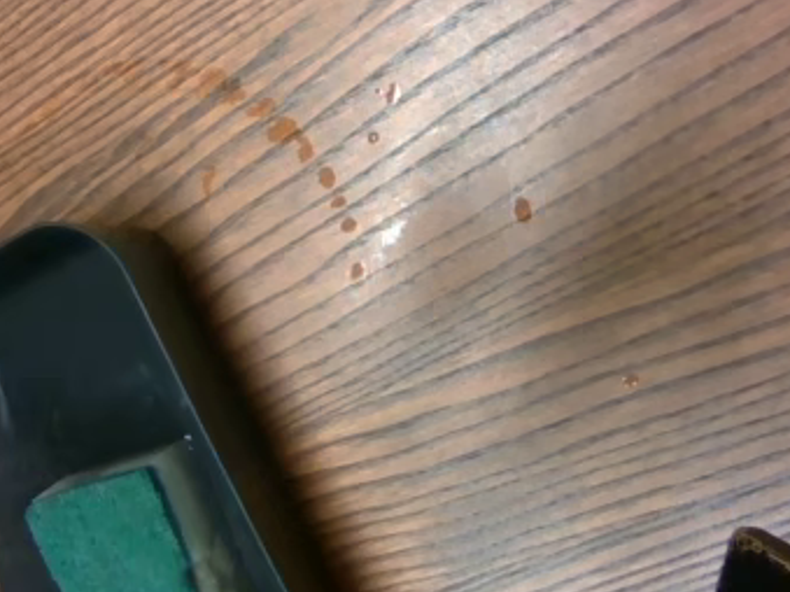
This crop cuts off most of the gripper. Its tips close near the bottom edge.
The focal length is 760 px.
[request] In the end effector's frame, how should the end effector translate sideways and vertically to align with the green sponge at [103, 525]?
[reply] 8.6 centimeters left, 11.0 centimeters down
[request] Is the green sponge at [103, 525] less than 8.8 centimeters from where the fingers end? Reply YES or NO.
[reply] NO
